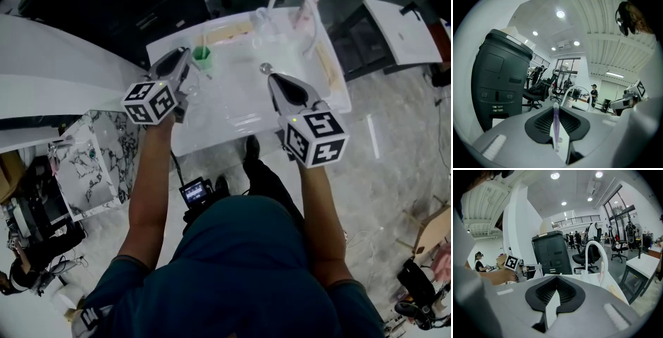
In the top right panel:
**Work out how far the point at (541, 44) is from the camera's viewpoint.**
Estimated at 508.1 cm.

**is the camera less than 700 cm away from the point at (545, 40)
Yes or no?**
Yes

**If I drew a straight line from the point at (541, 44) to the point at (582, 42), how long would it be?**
It's about 466.8 cm.

